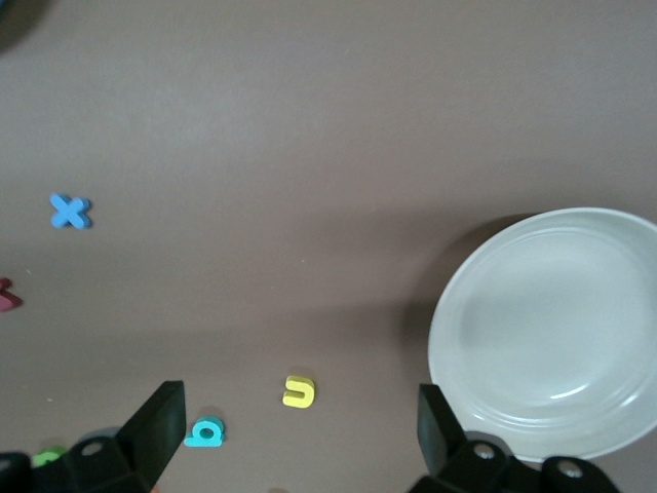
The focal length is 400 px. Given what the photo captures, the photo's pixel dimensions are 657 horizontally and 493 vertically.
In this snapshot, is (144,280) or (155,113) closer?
(155,113)

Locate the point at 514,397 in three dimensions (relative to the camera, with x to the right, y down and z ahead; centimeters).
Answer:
(14.8, 12.0, 31.7)

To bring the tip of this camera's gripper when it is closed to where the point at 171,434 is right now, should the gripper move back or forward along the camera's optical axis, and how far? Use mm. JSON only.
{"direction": "back", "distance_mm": 26}

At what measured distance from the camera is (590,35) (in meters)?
0.264

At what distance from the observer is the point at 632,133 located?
0.907 feet

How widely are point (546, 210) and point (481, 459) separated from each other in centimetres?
23.8

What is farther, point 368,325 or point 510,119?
point 368,325

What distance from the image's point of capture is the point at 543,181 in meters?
0.285

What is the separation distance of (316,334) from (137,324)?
0.477ft

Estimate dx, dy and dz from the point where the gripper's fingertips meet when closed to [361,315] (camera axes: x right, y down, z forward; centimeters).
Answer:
(3.5, -0.7, 14.7)

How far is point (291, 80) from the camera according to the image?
276 mm

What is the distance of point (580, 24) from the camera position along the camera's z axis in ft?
0.862

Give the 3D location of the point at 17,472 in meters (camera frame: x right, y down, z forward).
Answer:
(-0.077, 0.055, 0.097)

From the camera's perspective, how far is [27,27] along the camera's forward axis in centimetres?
27.3

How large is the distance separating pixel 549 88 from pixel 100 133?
321 mm

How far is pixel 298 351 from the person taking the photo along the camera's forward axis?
0.320m

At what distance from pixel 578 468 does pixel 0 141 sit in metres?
0.384

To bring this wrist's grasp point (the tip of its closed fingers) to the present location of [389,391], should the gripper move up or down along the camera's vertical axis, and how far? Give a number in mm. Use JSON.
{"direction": "down", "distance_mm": 58}

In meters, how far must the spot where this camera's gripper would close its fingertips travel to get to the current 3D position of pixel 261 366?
0.170

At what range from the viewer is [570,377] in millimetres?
312

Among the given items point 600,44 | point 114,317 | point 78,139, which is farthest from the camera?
point 114,317

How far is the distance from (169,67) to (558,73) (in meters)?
0.269

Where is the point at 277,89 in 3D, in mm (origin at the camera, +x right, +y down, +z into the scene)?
(-37, -111, 277)

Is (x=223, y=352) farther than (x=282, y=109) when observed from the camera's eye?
Yes

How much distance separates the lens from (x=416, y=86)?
274mm

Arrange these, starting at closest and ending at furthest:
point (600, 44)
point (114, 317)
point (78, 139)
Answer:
point (600, 44) < point (78, 139) < point (114, 317)

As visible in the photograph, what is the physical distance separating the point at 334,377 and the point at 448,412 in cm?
20.9
